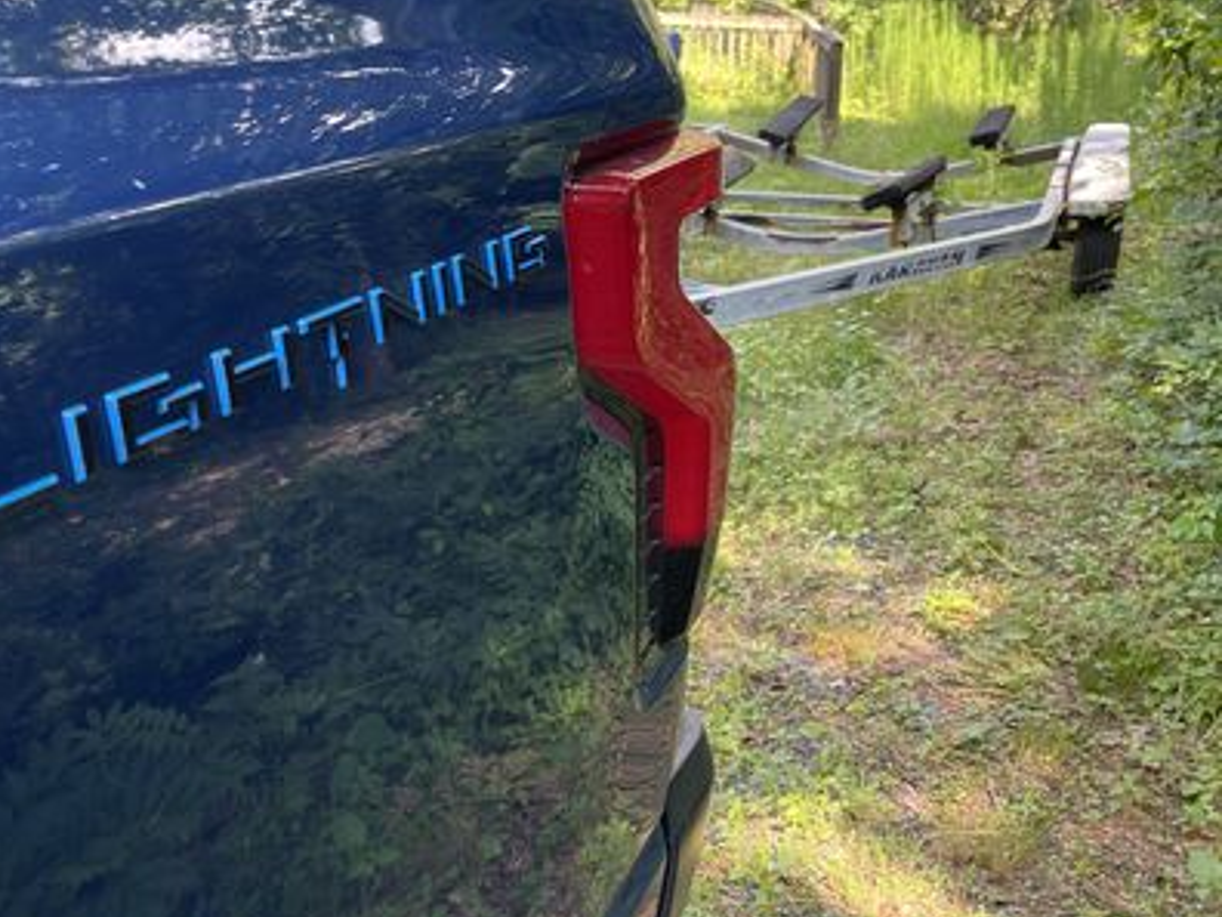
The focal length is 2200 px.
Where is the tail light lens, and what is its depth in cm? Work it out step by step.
Location: (652, 353)
Endpoints: (627, 149), (683, 631)
Size in the image = √((683 - 627)² + (631 - 149)²) = 485 px
Actual size ≈ 40.7 cm
Depth = focal length × actual size / size in the image = 2200 × 40.7 / 485 = 184.6 cm
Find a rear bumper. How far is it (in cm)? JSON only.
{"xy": [680, 838], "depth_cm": 202.2}
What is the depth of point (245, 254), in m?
1.609
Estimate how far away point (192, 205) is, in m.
1.589
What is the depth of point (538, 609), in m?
1.796
